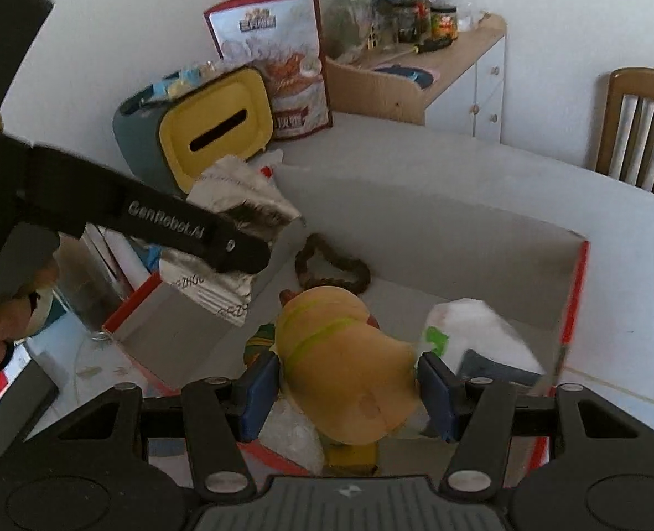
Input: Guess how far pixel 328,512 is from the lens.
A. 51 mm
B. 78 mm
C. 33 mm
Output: A.
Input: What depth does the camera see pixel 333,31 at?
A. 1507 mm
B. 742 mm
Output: B.
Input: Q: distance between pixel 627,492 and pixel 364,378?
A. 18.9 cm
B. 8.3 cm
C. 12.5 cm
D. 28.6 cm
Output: B.
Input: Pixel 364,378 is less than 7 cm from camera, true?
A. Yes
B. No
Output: B.
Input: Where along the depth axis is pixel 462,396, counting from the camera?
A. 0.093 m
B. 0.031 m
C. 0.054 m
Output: A.
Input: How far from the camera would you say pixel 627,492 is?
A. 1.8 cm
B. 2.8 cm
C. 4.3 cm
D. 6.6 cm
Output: C.
